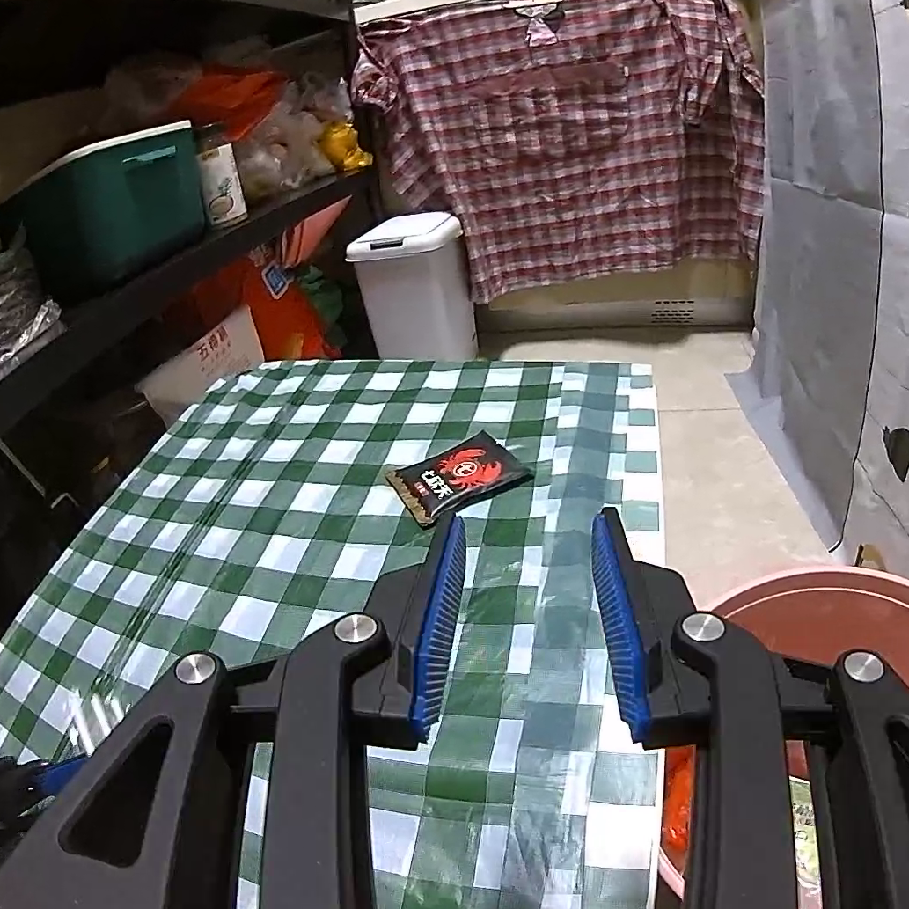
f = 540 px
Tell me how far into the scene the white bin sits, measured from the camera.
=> about 957 millimetres
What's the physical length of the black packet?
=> about 86 millimetres
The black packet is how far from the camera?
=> about 391 millimetres
